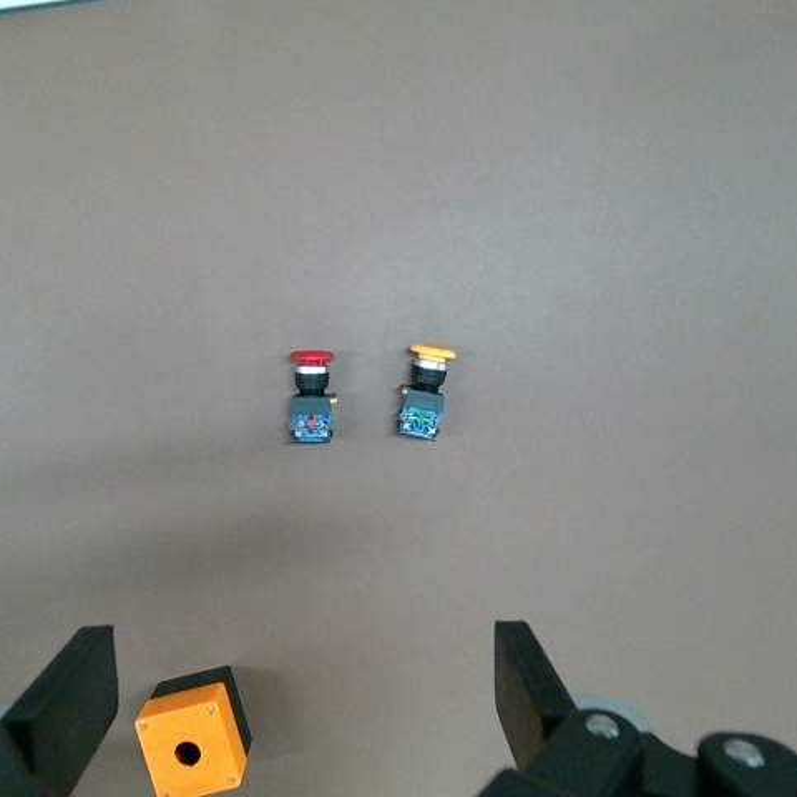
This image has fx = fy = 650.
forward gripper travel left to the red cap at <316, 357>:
384 mm
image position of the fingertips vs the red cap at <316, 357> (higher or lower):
lower
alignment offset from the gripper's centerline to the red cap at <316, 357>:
12 mm left, 52 mm up
